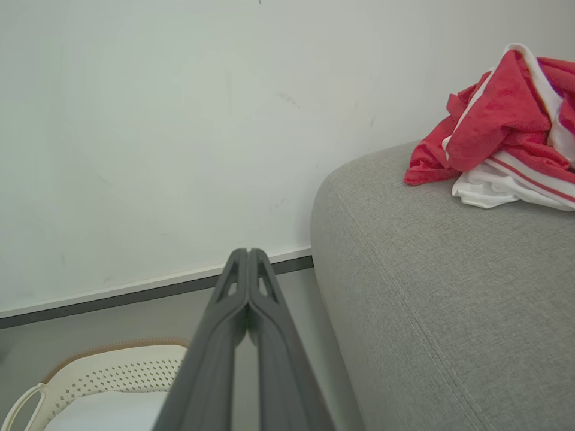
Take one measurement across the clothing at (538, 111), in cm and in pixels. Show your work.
Actual span ≈ 13.2 cm
Edges: (515, 200), (553, 59)
Span in pixels = √((553 − 515)² + (200 − 59)²) = 146 px
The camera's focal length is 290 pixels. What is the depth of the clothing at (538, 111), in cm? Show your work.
Distance = focal length × actual span ÷ span in pixels = 290 × 13.2 ÷ 146 = 26.2 cm
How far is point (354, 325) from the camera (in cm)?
32.4
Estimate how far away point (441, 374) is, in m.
0.208
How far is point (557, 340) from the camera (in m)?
0.179
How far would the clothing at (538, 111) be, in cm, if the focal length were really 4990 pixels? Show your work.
Distance = focal length × actual span ÷ span in pixels = 4990 × 13.2 ÷ 146 = 451.2 cm
